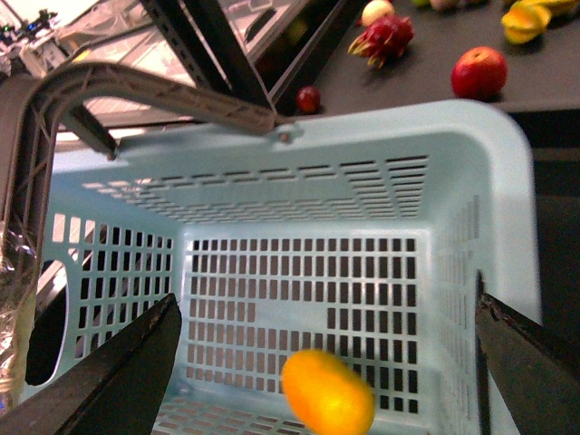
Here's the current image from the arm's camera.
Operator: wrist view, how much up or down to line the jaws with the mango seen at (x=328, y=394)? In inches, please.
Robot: Approximately 9.2 inches down.
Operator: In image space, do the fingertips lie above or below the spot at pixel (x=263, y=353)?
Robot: In the frame, the fingertips are above the spot at pixel (x=263, y=353).
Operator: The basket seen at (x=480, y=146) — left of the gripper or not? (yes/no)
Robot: No
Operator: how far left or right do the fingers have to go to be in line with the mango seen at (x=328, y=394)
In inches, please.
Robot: 1.1 inches right.
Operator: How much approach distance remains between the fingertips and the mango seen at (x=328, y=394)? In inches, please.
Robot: About 5.1 inches.
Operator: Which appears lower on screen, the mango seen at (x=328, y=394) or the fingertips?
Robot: The mango seen at (x=328, y=394) is lower in the picture.
